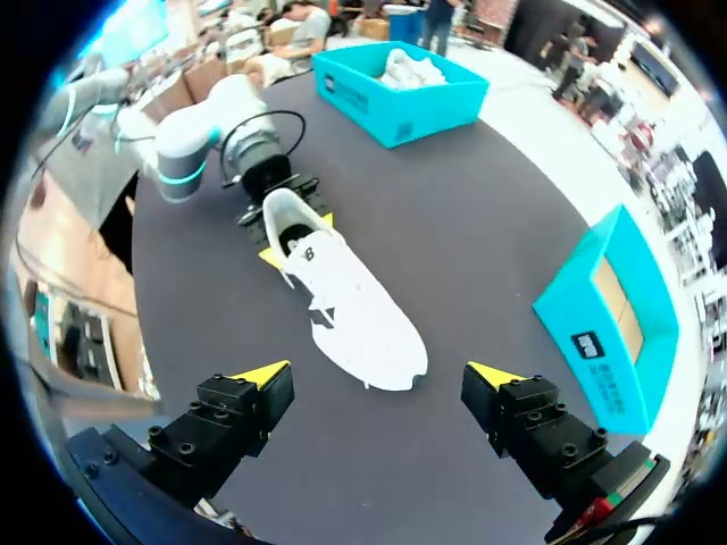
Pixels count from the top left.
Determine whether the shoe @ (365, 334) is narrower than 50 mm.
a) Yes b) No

b) No

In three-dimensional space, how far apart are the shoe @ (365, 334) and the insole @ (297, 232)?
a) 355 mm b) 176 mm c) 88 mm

b) 176 mm

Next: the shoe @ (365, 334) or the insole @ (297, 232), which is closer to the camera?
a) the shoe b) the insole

a) the shoe

